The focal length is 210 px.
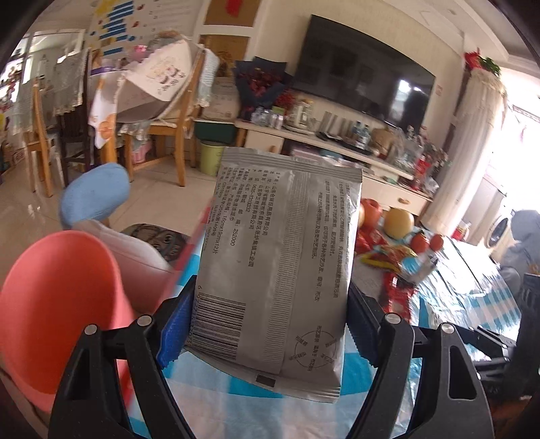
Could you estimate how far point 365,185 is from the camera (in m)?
1.464

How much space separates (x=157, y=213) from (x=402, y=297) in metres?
1.153

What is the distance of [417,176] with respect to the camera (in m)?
1.419

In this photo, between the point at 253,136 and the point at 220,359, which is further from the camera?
the point at 253,136

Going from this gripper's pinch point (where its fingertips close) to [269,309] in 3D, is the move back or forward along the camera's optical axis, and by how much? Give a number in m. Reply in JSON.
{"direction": "back", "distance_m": 0.038}

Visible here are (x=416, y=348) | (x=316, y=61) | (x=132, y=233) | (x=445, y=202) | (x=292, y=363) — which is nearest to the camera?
(x=416, y=348)

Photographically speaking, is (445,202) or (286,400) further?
(445,202)

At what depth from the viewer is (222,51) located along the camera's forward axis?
45.60 inches

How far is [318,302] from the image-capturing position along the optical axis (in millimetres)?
93

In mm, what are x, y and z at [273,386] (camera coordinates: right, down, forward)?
(1, 77, 76)

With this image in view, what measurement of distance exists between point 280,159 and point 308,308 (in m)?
0.083

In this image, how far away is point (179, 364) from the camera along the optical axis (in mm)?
156

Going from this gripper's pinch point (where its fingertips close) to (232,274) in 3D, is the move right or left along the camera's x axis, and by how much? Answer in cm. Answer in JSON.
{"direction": "left", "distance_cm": 1.9}

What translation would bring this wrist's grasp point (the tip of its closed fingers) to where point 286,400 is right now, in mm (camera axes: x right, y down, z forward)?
(15, 140, 20)

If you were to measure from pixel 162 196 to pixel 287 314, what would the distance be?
1290mm

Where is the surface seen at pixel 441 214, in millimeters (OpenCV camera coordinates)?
(1563, -84, 1438)

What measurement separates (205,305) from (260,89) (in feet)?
4.584

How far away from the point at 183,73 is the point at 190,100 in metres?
0.182

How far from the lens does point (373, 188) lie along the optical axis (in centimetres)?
148.0

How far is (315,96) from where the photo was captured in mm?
1370

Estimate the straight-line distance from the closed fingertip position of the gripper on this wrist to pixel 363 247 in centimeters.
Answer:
28.0

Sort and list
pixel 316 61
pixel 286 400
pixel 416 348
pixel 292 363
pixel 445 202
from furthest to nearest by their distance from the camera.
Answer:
pixel 445 202, pixel 316 61, pixel 286 400, pixel 292 363, pixel 416 348

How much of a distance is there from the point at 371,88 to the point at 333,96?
34.2 cm

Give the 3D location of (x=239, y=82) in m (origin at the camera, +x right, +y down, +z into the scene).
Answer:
(-0.212, -0.928, 1.135)

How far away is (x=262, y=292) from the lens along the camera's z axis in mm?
96

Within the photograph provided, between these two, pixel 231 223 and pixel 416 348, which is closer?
pixel 416 348

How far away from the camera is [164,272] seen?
24.8 centimetres
